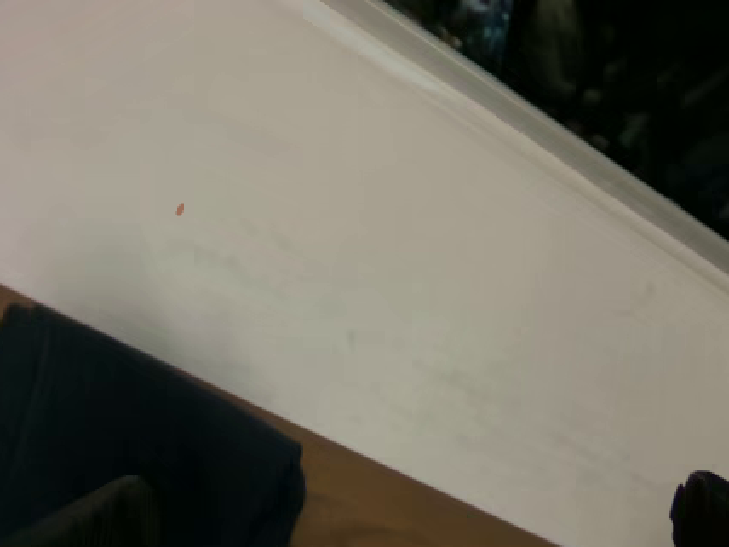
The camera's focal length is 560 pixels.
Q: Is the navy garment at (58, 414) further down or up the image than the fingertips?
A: up
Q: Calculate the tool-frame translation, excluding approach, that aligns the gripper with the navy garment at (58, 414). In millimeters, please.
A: left by 263 millimetres and down by 176 millimetres
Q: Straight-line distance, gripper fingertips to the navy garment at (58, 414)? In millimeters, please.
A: 407 millimetres
